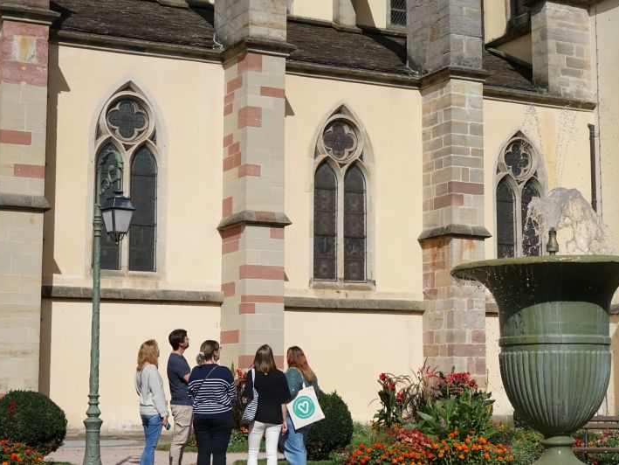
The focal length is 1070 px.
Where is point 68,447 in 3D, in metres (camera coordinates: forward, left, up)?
(17.10, 3.82, -3.40)

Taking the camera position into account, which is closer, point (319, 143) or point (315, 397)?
point (315, 397)

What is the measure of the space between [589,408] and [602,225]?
14.3 meters

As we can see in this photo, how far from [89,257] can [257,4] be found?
5426 mm

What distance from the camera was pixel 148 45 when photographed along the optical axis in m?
19.6

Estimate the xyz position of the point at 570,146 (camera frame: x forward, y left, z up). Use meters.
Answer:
(23.73, -5.83, 1.92)

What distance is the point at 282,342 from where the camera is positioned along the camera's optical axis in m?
18.9

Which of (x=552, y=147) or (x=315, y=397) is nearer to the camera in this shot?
(x=315, y=397)

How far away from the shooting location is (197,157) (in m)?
19.9

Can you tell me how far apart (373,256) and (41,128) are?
708cm

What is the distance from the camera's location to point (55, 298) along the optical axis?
18.2m

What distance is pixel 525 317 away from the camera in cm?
993

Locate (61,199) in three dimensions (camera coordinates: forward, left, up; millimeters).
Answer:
(18711, 4298, 568)

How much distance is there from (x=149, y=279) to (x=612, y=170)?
1061 cm

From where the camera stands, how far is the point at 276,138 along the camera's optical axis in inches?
762

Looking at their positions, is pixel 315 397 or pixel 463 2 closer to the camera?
pixel 315 397

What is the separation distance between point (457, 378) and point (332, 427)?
3.33m

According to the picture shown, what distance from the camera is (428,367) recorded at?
20749 mm

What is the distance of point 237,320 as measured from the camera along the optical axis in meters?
18.9

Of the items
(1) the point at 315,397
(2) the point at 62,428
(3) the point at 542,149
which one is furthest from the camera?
(3) the point at 542,149

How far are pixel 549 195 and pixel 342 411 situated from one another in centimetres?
995

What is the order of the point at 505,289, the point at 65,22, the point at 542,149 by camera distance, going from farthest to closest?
the point at 542,149 > the point at 65,22 > the point at 505,289

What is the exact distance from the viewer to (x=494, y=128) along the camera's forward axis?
22884mm
